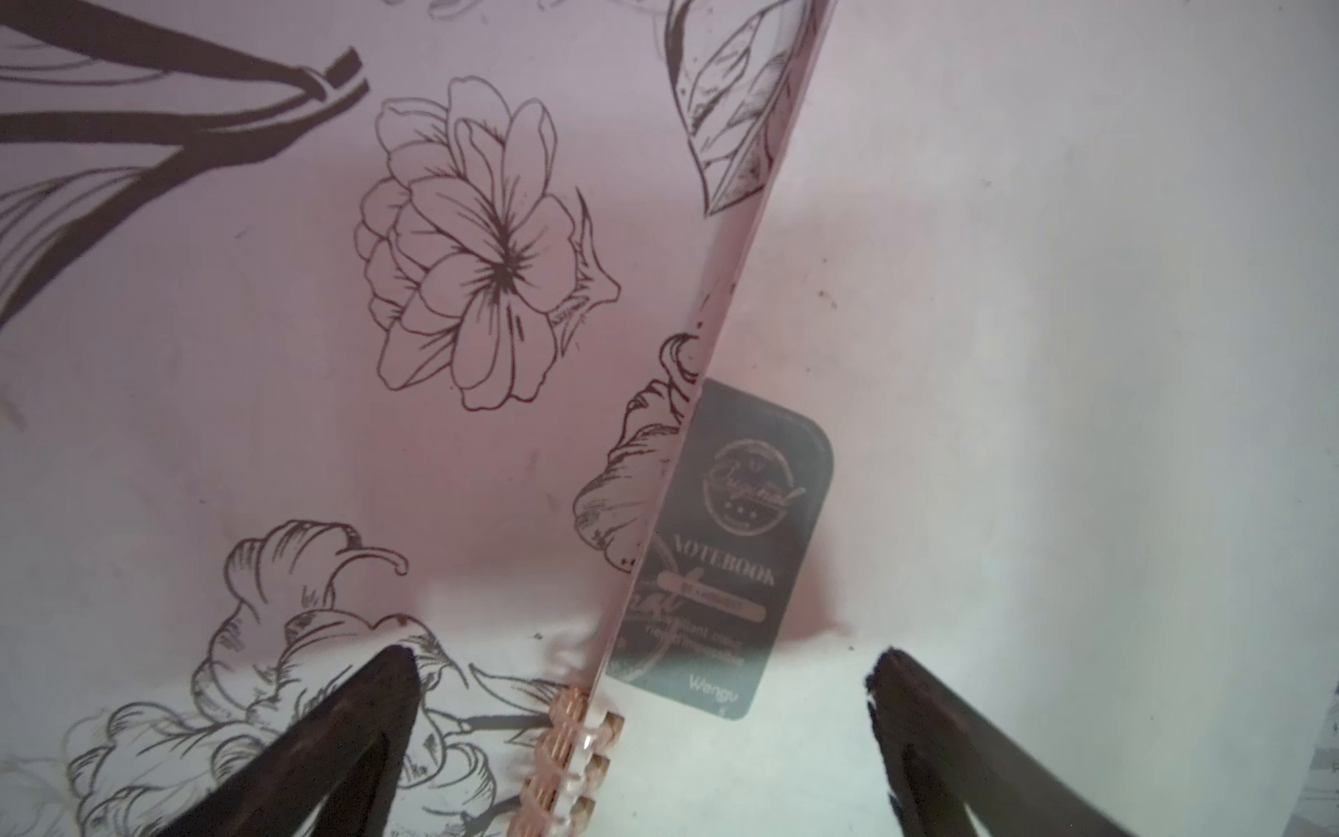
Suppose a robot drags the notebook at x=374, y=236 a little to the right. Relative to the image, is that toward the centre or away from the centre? toward the centre
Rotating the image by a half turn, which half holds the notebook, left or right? right
